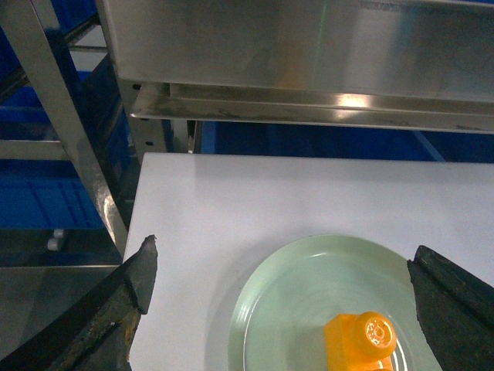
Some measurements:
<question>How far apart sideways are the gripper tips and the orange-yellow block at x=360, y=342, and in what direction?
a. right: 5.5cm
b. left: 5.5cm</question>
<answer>a. right: 5.5cm</answer>
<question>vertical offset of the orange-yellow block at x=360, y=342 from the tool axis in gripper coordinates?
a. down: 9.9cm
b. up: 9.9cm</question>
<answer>a. down: 9.9cm</answer>
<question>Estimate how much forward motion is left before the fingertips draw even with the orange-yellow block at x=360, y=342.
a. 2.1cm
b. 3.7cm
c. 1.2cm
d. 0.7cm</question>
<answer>b. 3.7cm</answer>
